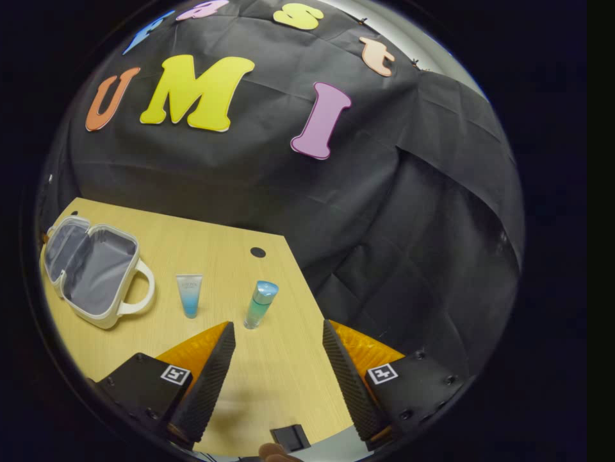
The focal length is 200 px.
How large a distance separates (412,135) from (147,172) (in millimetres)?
1164

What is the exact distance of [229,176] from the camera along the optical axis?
0.595 metres

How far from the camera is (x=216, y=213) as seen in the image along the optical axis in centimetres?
65.3

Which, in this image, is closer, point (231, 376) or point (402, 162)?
point (231, 376)

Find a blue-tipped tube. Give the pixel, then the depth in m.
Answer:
(188, 294), 0.292 m

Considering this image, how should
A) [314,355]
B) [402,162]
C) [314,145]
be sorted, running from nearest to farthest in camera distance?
1. [314,355]
2. [314,145]
3. [402,162]

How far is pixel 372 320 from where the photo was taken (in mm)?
848

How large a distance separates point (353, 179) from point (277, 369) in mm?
791

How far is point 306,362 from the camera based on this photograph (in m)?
0.330

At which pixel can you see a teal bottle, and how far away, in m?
[261, 303], 0.322 m

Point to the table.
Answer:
[279, 385]

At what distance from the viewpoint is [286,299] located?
1.624ft

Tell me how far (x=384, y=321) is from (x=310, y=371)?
63.9 centimetres

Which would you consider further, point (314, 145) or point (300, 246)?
point (300, 246)

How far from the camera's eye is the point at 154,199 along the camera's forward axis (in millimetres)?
516

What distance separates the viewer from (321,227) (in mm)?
865

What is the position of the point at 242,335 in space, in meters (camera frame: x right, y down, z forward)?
(-0.131, 0.251, 0.337)

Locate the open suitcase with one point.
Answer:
[90,273]

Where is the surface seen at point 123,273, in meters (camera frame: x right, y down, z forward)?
(-0.413, 0.101, 0.272)

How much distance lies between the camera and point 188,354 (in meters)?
0.072

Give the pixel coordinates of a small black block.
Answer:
(289, 437)

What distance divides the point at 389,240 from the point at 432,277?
30.4 cm
